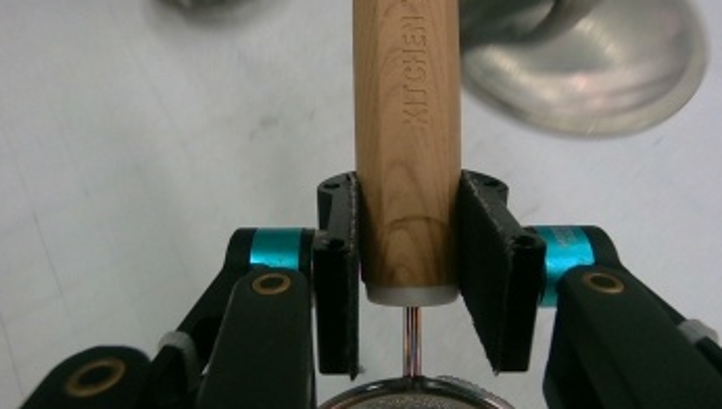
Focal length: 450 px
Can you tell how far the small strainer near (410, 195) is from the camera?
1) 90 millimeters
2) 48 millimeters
1
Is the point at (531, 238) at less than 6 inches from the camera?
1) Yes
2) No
1
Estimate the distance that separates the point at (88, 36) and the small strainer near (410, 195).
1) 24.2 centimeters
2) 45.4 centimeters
1
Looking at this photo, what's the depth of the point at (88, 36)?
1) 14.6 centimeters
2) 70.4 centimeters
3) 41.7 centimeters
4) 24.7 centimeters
4
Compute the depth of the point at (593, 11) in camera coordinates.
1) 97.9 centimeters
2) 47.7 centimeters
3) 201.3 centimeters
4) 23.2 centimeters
4
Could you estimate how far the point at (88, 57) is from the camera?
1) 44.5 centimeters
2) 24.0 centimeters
2
